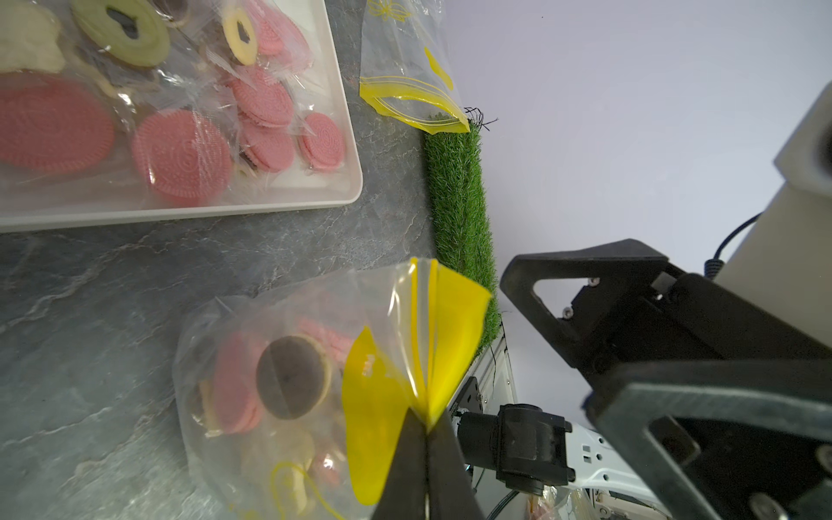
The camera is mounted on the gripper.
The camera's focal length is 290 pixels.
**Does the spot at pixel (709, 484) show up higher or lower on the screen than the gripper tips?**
Lower.

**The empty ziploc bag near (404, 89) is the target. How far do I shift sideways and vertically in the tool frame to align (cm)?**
Left by 1.6 centimeters / up by 9.7 centimeters.

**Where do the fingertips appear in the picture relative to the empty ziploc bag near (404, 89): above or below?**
Below.

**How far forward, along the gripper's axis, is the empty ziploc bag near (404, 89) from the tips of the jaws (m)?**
0.325 meters.

